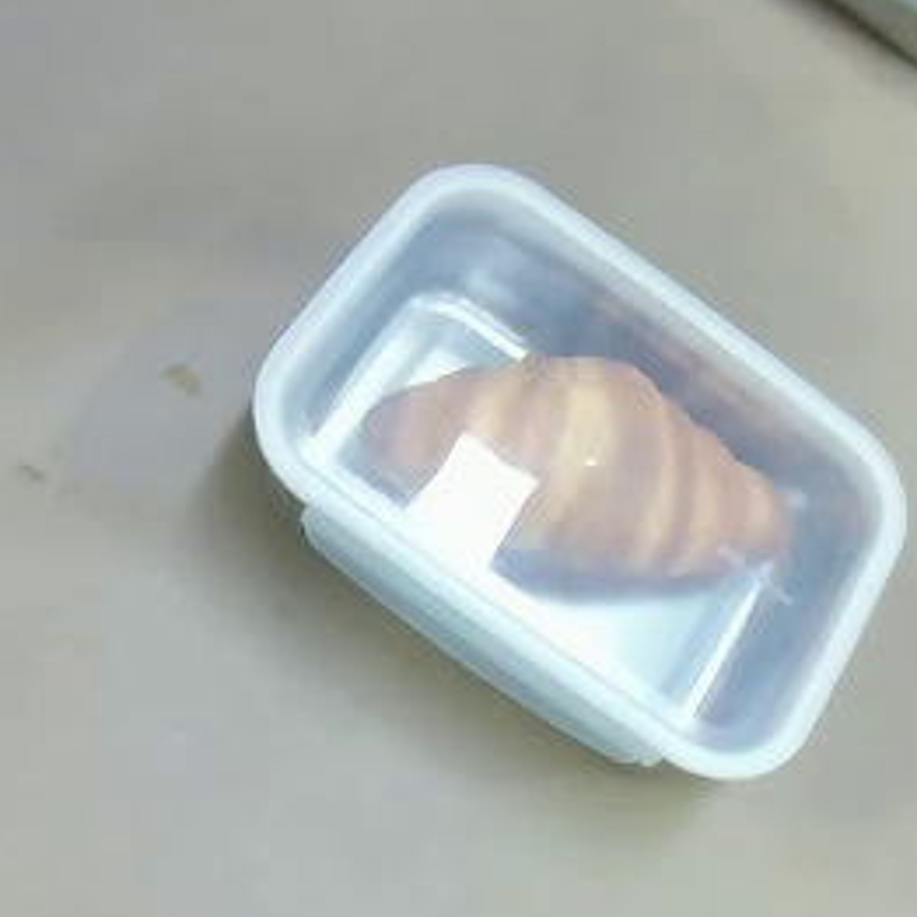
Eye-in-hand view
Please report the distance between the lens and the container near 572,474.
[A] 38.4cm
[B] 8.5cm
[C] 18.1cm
[A]
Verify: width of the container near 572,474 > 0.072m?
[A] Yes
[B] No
[A]
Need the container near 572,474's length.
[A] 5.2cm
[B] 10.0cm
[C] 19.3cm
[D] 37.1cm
[C]
